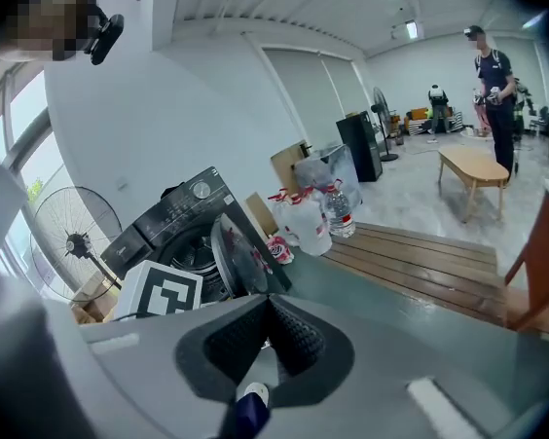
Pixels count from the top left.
<question>How far is the spot at pixel 275,159 from where the picture was taken?</question>
<answer>1.62 metres</answer>
<question>How far is the spot at pixel 338,206 from where the picture was taken?</question>
<answer>1.20 metres</answer>
<question>How far is the spot at pixel 345,164 from where the picture was taken?</question>
<answer>1.49 metres</answer>
<question>How far is the spot at pixel 328,102 from where the picture was taken?</question>
<answer>2.24 metres</answer>
